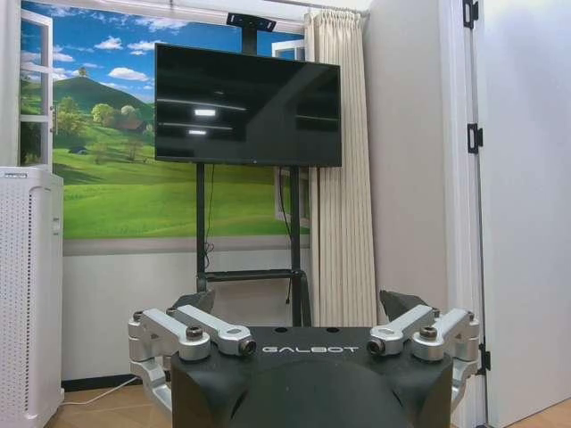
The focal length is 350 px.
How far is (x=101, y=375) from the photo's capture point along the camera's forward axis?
1816 mm

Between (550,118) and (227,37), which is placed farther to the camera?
(227,37)

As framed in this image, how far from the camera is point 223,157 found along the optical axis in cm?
172.6

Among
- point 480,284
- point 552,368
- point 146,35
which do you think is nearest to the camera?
point 480,284

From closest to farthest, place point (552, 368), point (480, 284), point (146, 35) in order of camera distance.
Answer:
point (480, 284) → point (552, 368) → point (146, 35)

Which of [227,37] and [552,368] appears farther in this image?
[227,37]

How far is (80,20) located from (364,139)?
5.426ft

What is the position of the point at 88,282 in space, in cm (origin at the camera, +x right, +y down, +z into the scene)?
(-99.6, 33.8, 180.5)

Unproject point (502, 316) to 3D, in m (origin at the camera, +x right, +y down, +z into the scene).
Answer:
(0.947, 0.421, 1.469)

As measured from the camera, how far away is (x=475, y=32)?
1.476m

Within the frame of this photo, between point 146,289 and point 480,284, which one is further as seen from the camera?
point 146,289

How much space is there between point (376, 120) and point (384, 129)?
10.9cm

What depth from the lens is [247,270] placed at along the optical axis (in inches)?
76.35

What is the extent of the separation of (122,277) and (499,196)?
6.102ft

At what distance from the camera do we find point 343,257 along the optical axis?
1.979m

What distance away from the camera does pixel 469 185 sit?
144.5 cm

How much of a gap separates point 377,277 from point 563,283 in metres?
0.860

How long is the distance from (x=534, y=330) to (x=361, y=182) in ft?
3.539

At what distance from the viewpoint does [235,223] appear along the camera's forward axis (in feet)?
6.510

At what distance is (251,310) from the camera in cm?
200.4

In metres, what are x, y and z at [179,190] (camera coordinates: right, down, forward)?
(-0.552, -0.148, 1.915)

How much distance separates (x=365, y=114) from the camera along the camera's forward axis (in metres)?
2.025

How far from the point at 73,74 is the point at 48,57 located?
138mm
